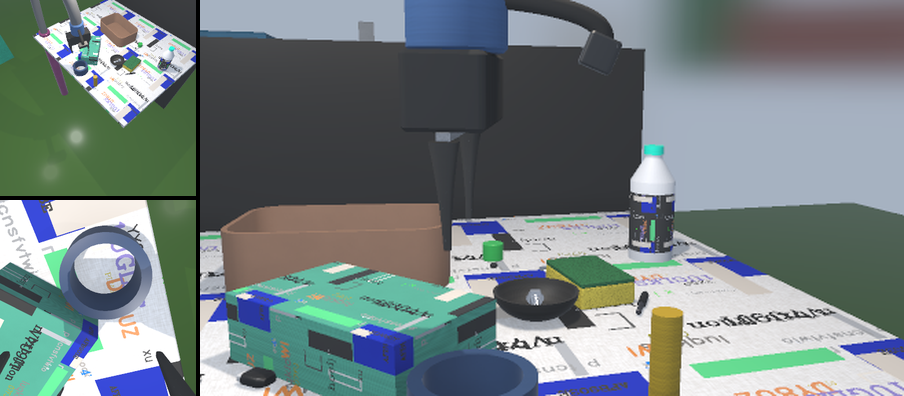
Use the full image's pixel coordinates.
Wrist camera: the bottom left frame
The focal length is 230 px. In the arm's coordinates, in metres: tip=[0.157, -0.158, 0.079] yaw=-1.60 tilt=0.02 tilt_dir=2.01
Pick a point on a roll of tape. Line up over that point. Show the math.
Roll of tape: at (106, 301)
Where the gripper would land: (91, 274)
Error right in the image ≈ 0.020 m
Error up in the image ≈ -0.026 m
Image right, in the arm's axes = (cos(yaw), sin(yaw)) = (cos(-1.60), sin(-1.60)) = (-0.029, -1.000)
Image up, in the arm's axes = (-sin(yaw), cos(yaw)) = (1.000, -0.029)
Move = error right * image right + error up * image up = 0.020 * (-0.029, -1.000) + (-0.026) * (1.000, -0.029) = (-0.027, -0.019) m
Target = tip + move = (0.157, -0.158) + (-0.027, -0.019) = (0.130, -0.177) m
Distance to move = sqrt((-0.027)^2 + (-0.019)^2) = 0.033 m
Already lined up (within 0.02 m)? 0.033 >= 0.02, so no
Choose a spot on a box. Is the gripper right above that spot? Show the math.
Box: at (31, 342)
Where the gripper would land: (91, 274)
Error right in the image ≈ -0.063 m
Error up in the image ≈ -0.056 m
Image right, in the arm's axes = (cos(yaw), sin(yaw)) = (cos(-1.60), sin(-1.60)) = (-0.029, -1.000)
Image up, in the arm's axes = (-sin(yaw), cos(yaw)) = (1.000, -0.029)
Move = error right * image right + error up * image up = -0.063 * (-0.029, -1.000) + (-0.056) * (1.000, -0.029) = (-0.054, 0.065) m
Target = tip + move = (0.157, -0.158) + (-0.054, 0.065) = (0.103, -0.093) m
Distance to move = sqrt((-0.054)^2 + 0.065^2) = 0.085 m
Lined up (within 0.02 m)? 0.085 >= 0.02, so no
